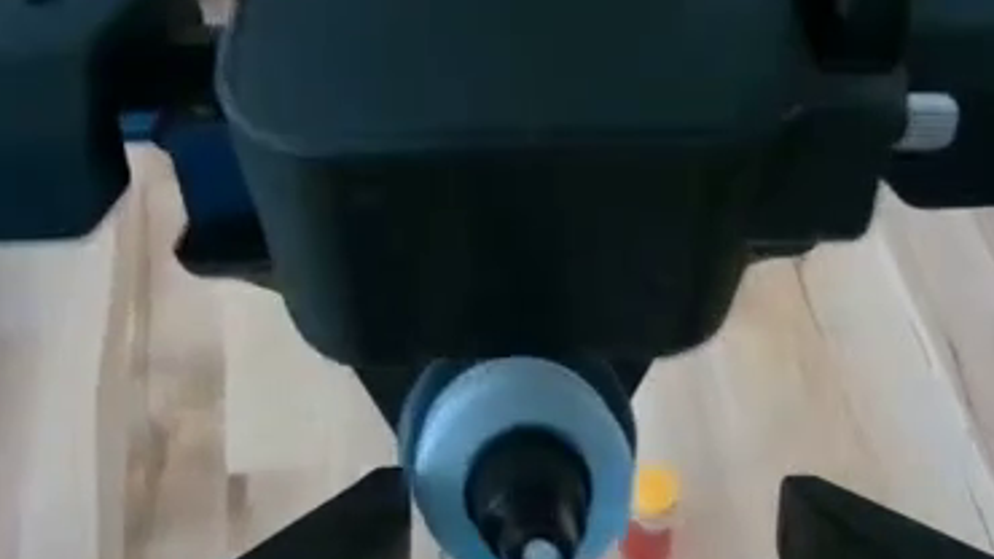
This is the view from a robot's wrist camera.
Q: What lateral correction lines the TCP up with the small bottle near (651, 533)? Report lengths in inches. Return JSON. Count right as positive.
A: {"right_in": 1.5}
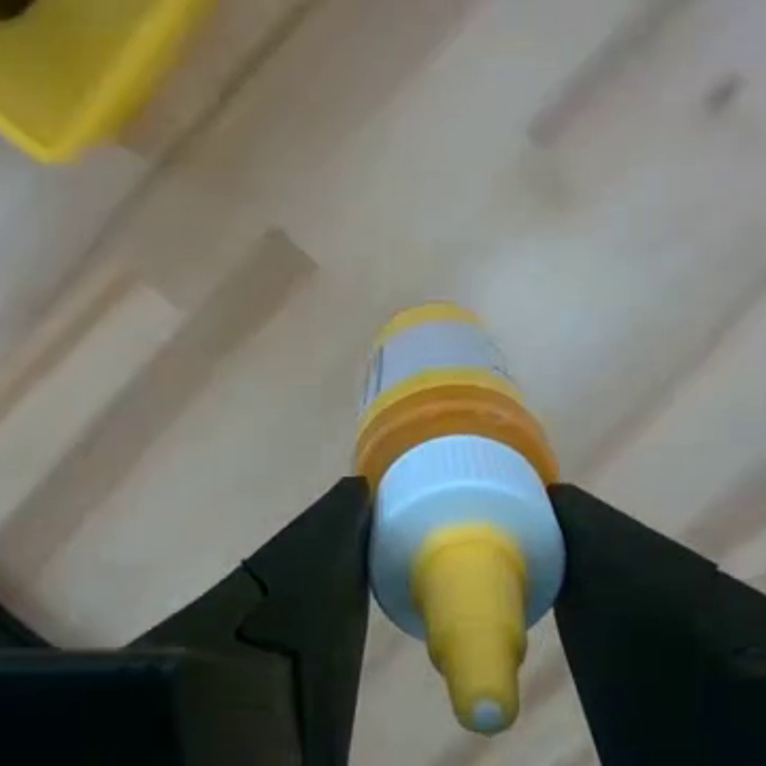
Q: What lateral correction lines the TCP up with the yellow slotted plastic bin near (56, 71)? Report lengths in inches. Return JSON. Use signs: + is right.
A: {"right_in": -5.4}
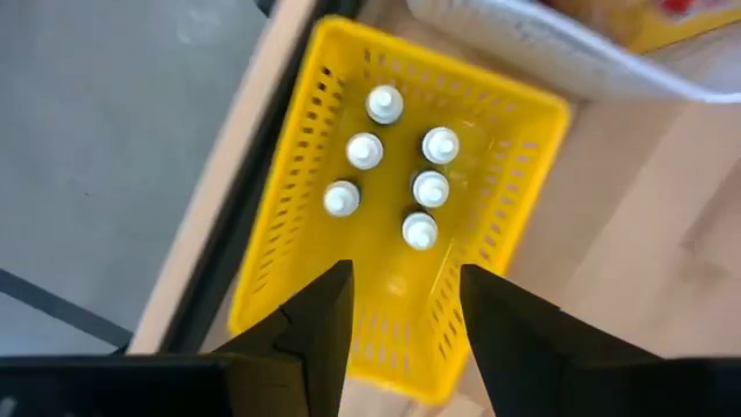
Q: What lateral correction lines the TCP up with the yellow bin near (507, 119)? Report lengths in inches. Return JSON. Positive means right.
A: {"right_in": 2.2}
